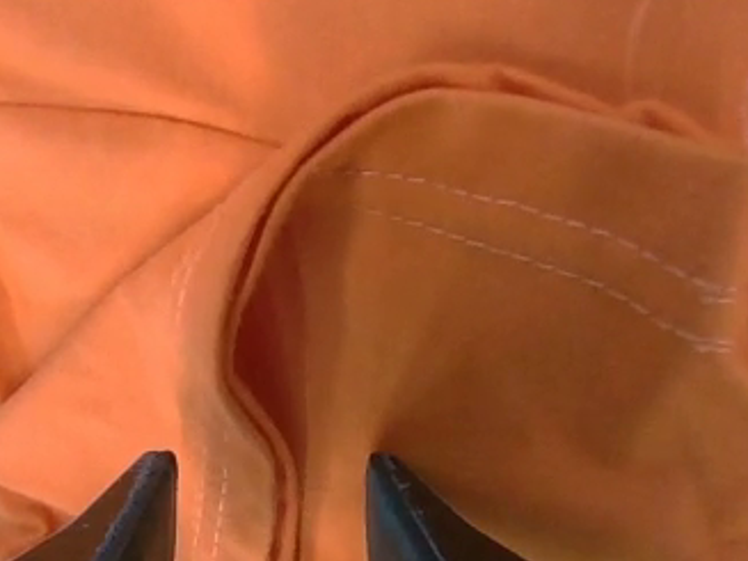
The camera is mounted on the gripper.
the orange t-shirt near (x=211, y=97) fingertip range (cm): 6
